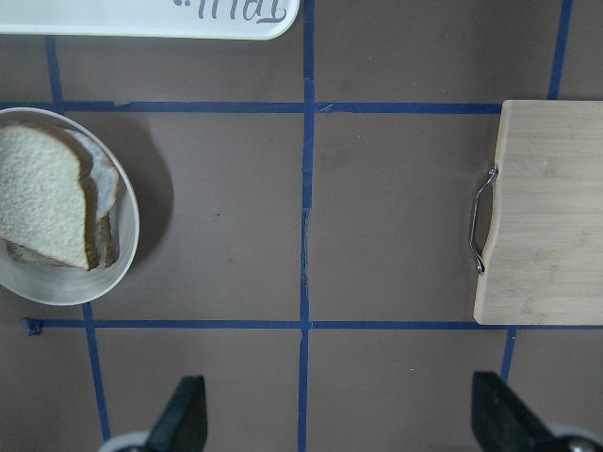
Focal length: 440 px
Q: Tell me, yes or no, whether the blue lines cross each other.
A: Yes, the blue lines cross each other.
Q: Hey, is the plate @ column 128, row 245 within 26cm of your fingertips right now? Reply YES or NO.
A: NO
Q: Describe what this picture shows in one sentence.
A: A robot gripper hovers over a dark surface marked with a blue grid, with sliced bread in a white dish on the left, a wooden board on the right and part of a white tray at the top.
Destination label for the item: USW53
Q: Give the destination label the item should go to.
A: Label USW53
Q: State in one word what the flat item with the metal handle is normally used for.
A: Cutting
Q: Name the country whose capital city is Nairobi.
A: Nairobi is the capital of Kenya.
